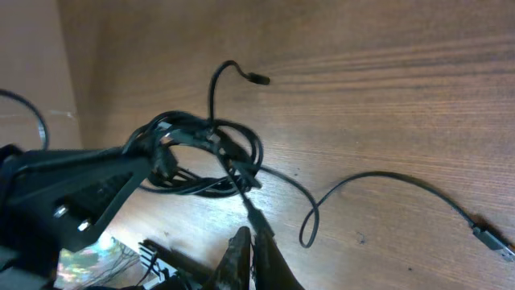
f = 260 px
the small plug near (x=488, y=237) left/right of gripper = right
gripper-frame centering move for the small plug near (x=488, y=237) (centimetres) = 19.0 to the right, then 8.5 down
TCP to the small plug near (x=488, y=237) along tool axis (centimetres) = 9.0
